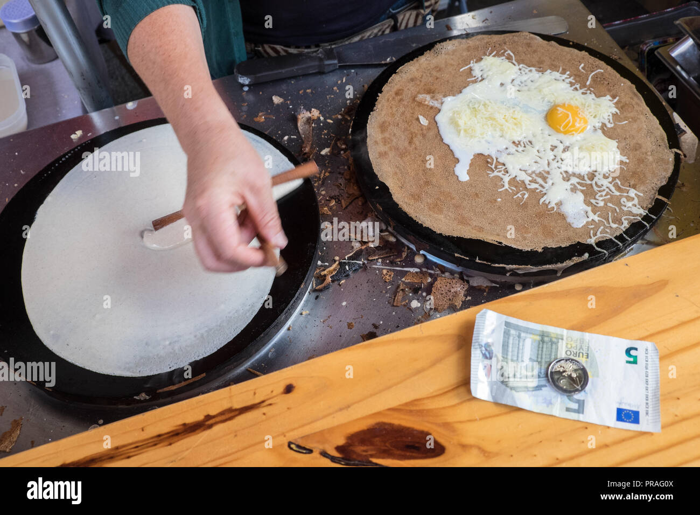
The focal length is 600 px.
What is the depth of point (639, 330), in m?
0.477
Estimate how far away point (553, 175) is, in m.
0.653
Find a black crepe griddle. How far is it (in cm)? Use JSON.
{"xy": [488, 249], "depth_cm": 59.7}
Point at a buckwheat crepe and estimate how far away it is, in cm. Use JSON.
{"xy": [481, 190], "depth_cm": 64.7}
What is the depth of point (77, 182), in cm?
65.3
